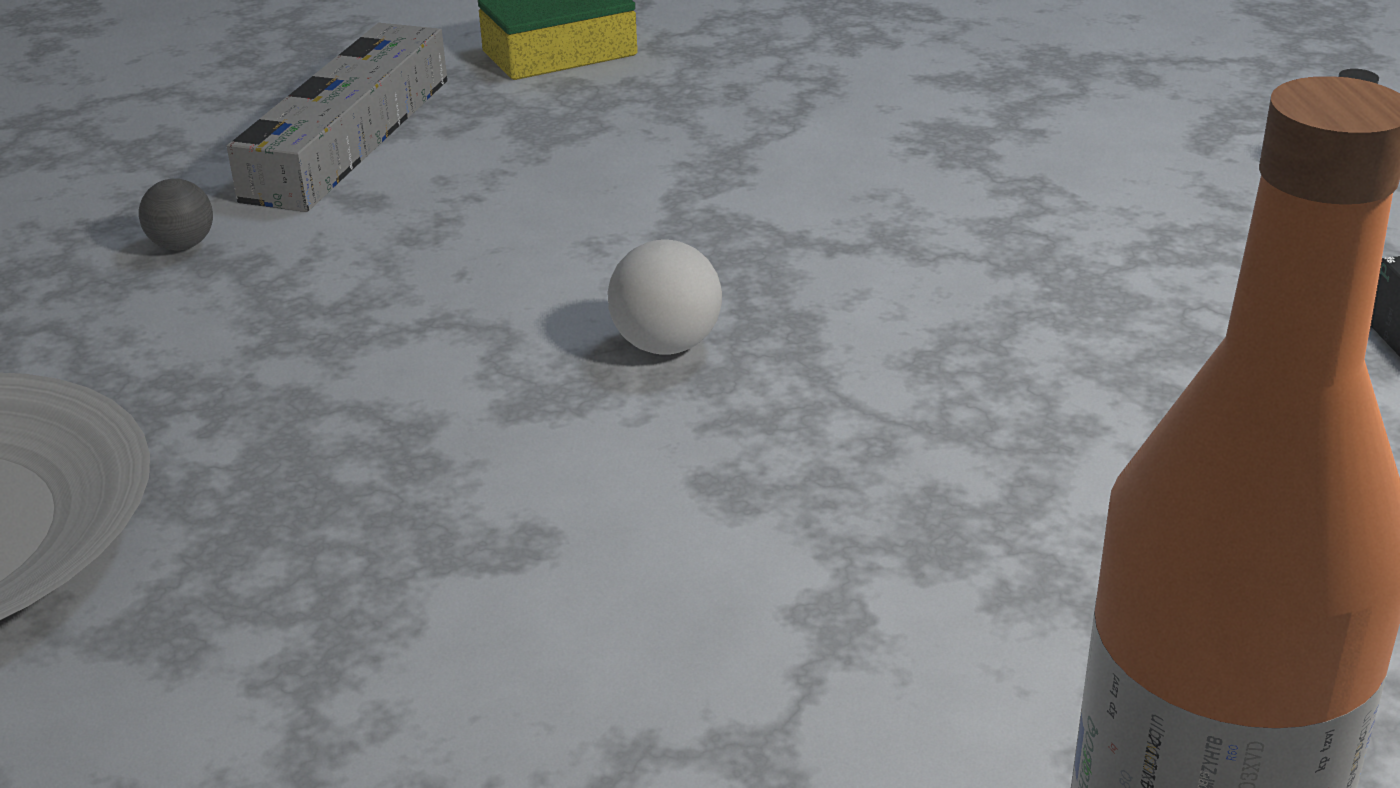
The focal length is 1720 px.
- For this image, is the camera closer to the sponge near (556, 34) or not, when compared with the surface at (1264, 753)?
- Nope.
- The surface at (1058, 734) closer than 0.84m to the lens?
- Yep.
- Tell which is farther away: the surface at (1071, 739) or the box near (337, 117). Tell me briefly.
- The box near (337, 117) is deeper.
- At what distance from the camera does the ball near (175, 214) appear? (in m) Tell me briefly.
- That's 0.942m.
- From this vantage point, how far off is the surface at (472, 610)? (in m) Tell me briefly.
- It's about 0.704m away.
- Compute the depth of the surface at (245, 137) in camera coordinates. (in m) Tell me briefly.
- Somewhere near 1.001m.
- Give me the depth of the surface at (166, 213). (in m) Tell me briefly.
- Roughly 0.941m.
- What is the distance between the camera and the surface at (1061, 247)? (in m) Tell me briefly.
- It's roughly 0.946m from the lens.
